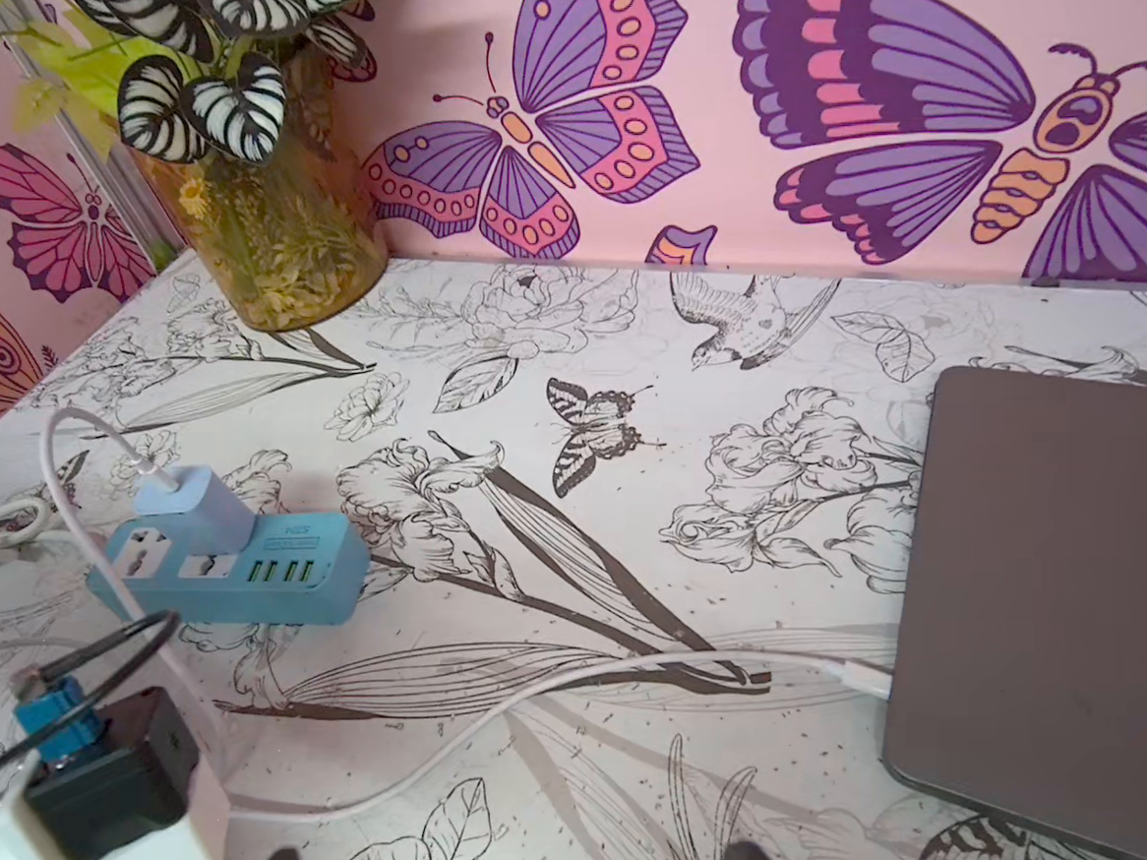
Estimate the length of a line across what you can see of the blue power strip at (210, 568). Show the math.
Physical span ≈ 14.9 cm
Edge pixels: (114, 568), (367, 568)
Span in pixels = 367 − 114 = 253 px
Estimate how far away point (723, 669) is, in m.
0.293
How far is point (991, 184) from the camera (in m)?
0.397
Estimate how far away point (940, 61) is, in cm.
36.8
